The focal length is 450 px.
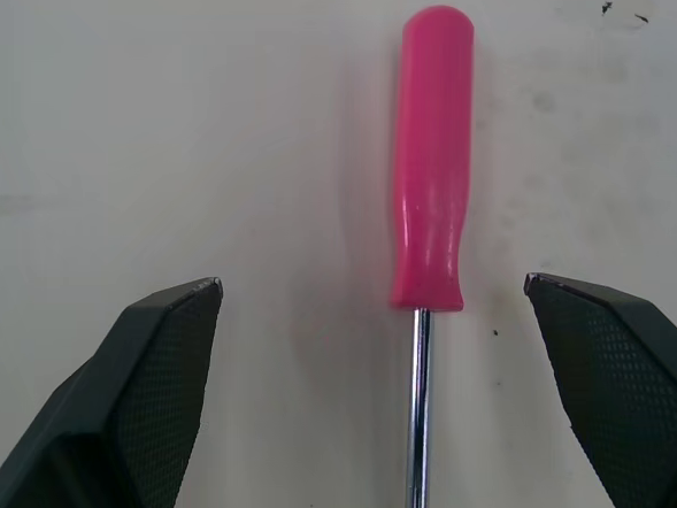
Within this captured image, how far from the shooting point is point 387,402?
0.12 m

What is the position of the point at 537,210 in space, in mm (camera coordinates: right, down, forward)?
(57, -12, 132)

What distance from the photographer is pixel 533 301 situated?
0.10 m

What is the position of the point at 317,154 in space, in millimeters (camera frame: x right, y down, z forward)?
(-6, -30, 137)

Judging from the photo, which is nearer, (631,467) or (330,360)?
(631,467)

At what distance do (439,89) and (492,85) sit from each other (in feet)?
0.09

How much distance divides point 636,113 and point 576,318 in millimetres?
91

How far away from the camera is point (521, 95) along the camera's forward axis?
0.14 m

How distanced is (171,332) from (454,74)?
9.9cm

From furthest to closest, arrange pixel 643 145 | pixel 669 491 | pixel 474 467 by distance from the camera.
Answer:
pixel 643 145
pixel 474 467
pixel 669 491

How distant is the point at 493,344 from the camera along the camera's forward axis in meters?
0.12

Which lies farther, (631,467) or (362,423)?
(362,423)

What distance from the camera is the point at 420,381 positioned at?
0.12m

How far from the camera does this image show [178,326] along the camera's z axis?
76mm

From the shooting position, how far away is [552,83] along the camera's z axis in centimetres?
14.0

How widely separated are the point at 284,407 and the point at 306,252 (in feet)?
0.14

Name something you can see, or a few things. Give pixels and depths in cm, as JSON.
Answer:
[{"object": "screwdriver", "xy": [431, 154], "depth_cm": 12.1}]

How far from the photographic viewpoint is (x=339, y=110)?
0.459 ft
